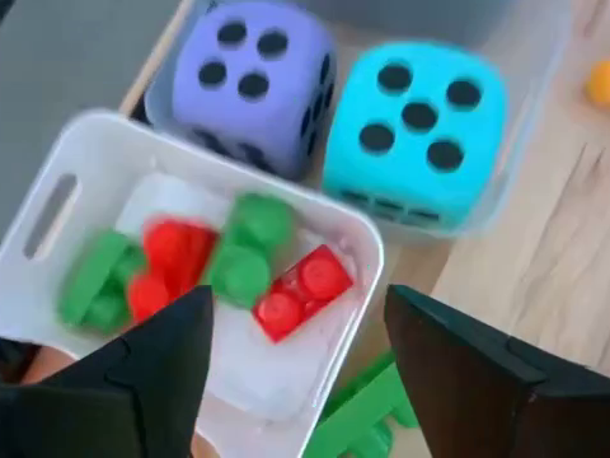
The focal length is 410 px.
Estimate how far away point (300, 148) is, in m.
0.237
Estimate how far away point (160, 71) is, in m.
0.232
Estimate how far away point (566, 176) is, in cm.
26.0
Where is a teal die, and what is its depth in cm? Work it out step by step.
Location: (417, 121)
Opposite edges: (395, 222), (436, 44)
Apparent size = √((436 − 395)² + (222 − 44)²) = 183 px
True size ≈ 9.3 cm
Depth = focal length × true size ÷ apparent size = 410 × 9.3 ÷ 183 = 20.8 cm
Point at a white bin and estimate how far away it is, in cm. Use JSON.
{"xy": [50, 218], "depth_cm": 25.8}
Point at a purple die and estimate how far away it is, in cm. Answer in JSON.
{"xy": [245, 78], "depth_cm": 21.9}
